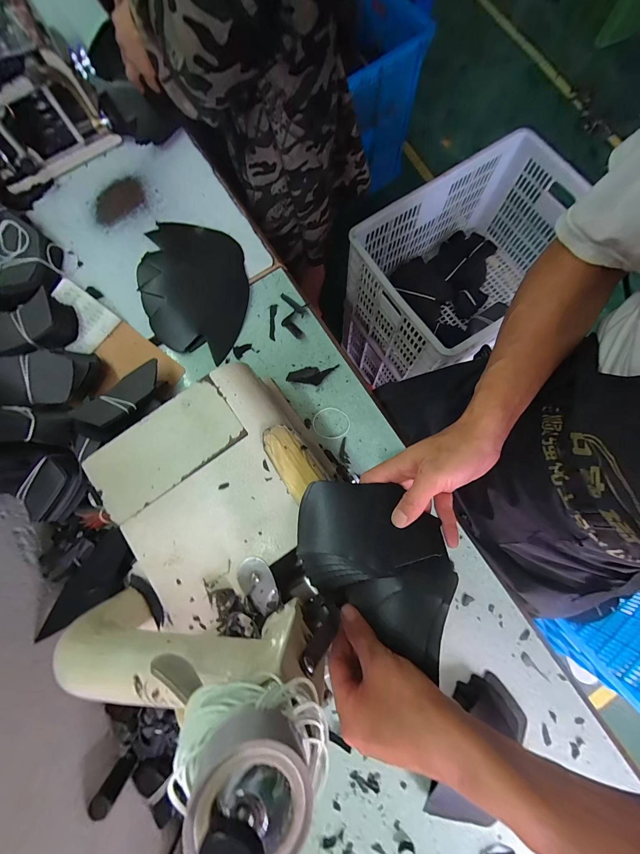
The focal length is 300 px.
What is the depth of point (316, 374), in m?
0.498
